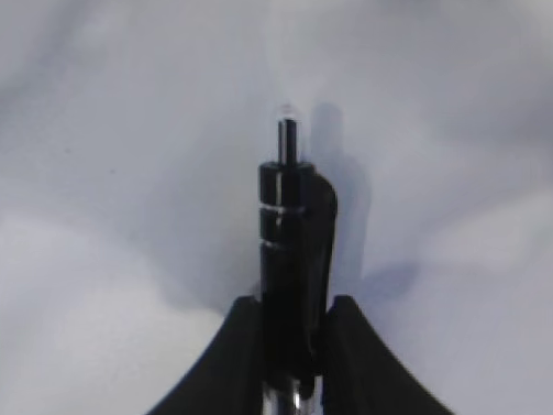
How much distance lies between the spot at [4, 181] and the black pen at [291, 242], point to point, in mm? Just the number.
68
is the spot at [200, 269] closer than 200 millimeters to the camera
yes
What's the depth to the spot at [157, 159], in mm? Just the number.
123
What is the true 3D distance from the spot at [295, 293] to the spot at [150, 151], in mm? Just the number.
46
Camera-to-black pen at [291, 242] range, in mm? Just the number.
106
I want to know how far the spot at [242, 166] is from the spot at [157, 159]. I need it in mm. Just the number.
19
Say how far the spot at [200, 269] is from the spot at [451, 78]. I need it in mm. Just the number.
72
